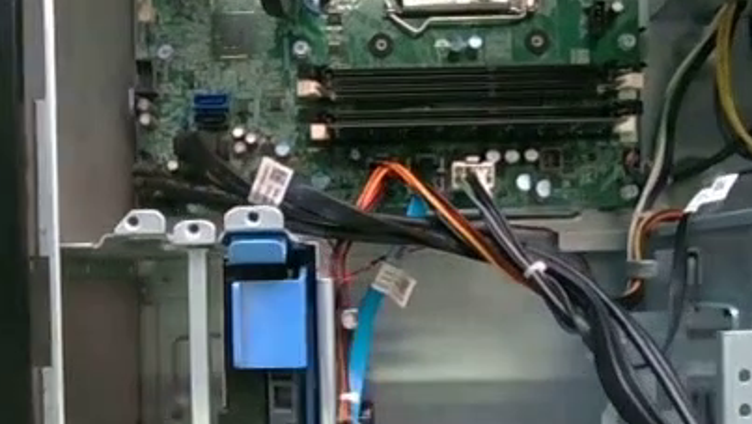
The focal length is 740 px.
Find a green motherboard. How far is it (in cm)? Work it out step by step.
Position in the image: (357, 2)
Edges: (137, 25), (639, 25)
Apparent span = 639 - 137 = 502 px
Actual span ≈ 24.3 cm
Depth = focal length * actual span / apparent span = 740 * 24.3 / 502 = 35.8 cm
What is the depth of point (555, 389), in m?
0.376
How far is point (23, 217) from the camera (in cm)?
20.5
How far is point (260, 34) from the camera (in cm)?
35.7
